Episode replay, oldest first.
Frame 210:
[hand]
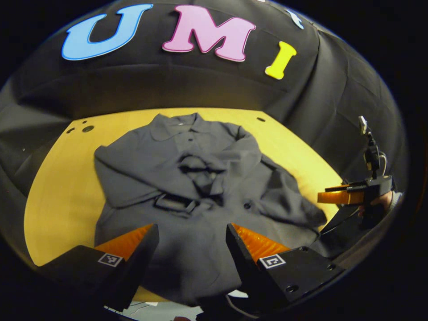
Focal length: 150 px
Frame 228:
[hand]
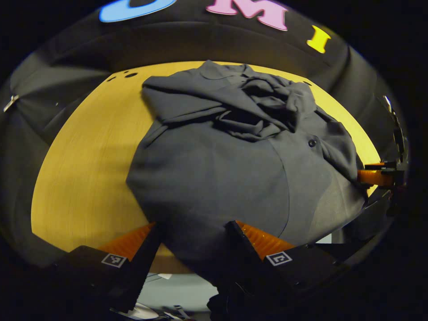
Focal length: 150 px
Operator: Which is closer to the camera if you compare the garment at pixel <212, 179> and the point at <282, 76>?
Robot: the garment at pixel <212, 179>
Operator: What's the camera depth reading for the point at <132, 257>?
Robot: 6.0 cm
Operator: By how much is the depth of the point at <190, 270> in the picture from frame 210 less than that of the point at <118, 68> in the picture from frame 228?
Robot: 25.8 cm
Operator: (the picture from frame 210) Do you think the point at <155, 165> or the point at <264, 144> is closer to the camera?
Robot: the point at <155, 165>
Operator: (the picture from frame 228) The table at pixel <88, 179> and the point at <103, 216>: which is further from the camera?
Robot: the table at pixel <88, 179>
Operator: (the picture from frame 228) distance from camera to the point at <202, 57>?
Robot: 48.4 cm
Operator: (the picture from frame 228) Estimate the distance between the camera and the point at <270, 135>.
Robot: 20.4 cm
